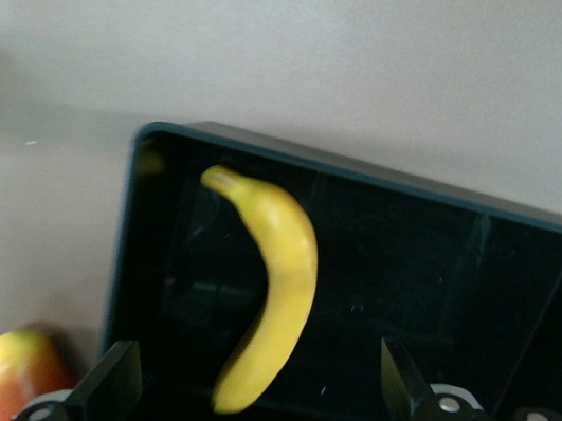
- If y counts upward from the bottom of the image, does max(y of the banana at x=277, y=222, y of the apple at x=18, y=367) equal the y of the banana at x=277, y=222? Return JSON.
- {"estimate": "yes"}
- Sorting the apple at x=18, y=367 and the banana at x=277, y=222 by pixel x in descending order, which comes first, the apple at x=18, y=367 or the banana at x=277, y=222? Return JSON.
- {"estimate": "the banana"}
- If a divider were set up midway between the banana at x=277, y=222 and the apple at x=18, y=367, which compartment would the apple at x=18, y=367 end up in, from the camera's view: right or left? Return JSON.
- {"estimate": "left"}
